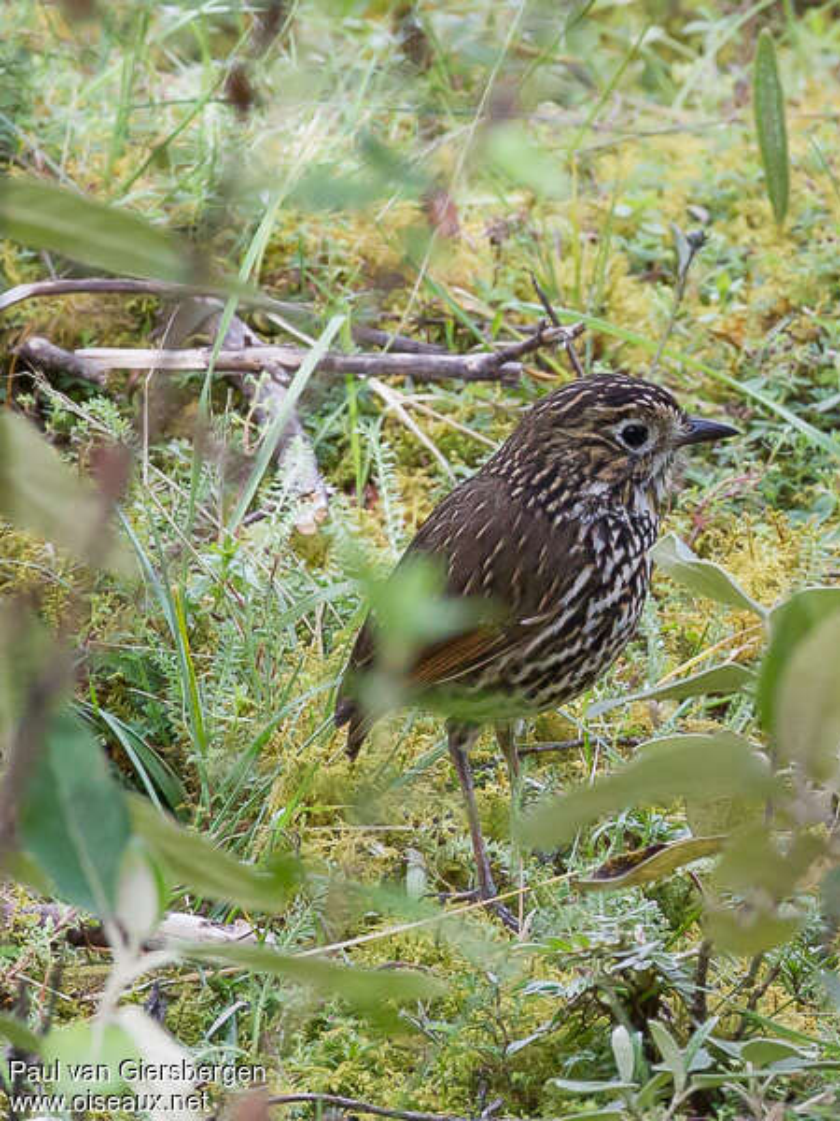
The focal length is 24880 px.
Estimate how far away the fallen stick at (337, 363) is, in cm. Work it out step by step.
Opposite edges: (17, 352), (572, 341)
Physical span ≈ 15.5 cm
Span in the image = √((572 − 17)² + (352 − 341)²) = 555 px
Distance from the camera = focal length × physical span / span in the image = 24880 × 15.5 / 555 = 694.8 cm
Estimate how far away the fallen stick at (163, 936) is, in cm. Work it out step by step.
Opposite edges: (37, 922), (272, 937)
Physical span ≈ 6.4 cm
Span in the image = √((272 − 37)² + (937 − 922)²) = 235 px
Distance from the camera = focal length × physical span / span in the image = 24880 × 6.4 / 235 = 677.6 cm
